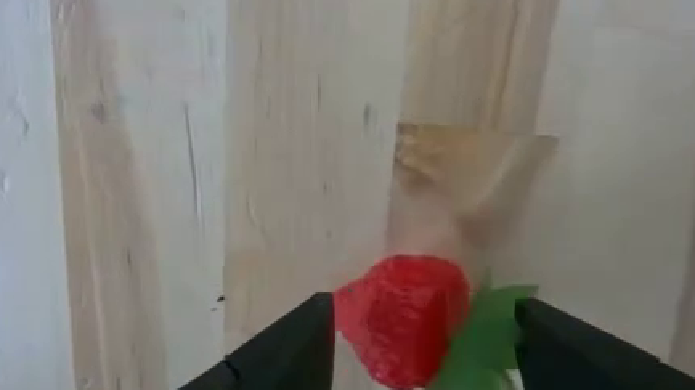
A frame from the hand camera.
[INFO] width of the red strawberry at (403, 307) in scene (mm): 34
